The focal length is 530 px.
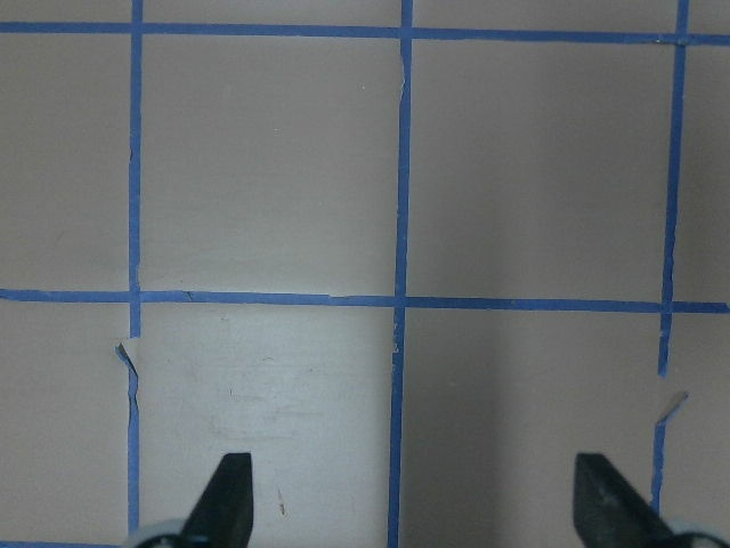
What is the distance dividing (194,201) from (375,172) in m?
0.165

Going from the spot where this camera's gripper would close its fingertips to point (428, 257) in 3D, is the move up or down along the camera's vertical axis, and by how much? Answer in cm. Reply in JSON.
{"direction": "up", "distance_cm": 7.3}

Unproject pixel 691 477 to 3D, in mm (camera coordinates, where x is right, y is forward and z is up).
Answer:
(297, 485, -189)

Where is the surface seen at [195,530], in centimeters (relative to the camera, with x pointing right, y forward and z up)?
(-3.6, 11.0, -5.4)

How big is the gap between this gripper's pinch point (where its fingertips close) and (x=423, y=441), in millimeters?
339

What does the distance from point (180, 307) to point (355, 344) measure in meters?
0.162

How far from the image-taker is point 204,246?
0.475 meters

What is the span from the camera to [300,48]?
466 millimetres

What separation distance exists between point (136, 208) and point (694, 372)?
0.527 meters

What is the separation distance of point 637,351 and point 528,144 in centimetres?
21.1

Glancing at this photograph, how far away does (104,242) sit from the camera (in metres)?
0.476

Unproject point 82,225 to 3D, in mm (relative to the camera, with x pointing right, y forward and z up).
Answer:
(-259, 475, 43)

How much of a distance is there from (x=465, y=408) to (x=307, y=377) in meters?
0.147

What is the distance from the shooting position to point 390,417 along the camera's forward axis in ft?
1.584

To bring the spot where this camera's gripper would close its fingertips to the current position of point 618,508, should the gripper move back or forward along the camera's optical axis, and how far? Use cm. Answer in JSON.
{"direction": "back", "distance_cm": 4.2}

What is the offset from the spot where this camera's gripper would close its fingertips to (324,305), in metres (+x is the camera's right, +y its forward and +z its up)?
(-0.053, 0.317, 0.029)

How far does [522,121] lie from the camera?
468 mm

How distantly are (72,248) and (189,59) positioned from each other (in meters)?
0.199

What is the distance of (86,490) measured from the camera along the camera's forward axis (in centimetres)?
48.8

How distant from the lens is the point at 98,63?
0.467 meters

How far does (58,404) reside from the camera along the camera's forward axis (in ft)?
1.586

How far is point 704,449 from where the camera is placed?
48.3 cm
